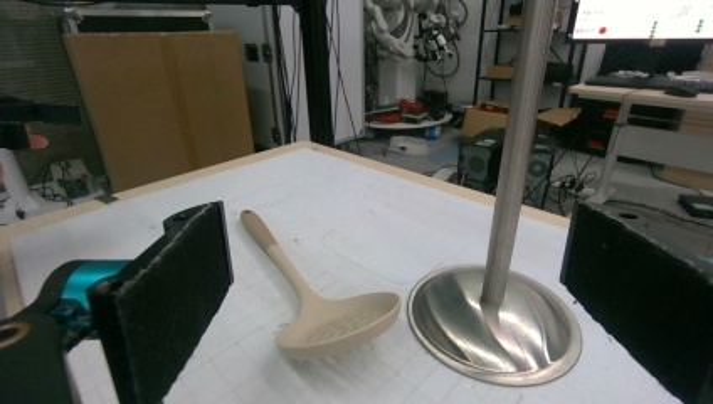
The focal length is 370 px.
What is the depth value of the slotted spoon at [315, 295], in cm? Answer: 34.9
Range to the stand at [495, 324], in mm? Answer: 307
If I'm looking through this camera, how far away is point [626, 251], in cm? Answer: 7.2
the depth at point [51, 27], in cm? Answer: 186.9
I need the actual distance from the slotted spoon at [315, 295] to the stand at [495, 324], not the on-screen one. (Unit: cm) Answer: 16.2
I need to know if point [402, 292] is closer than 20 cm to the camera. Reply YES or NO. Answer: NO.
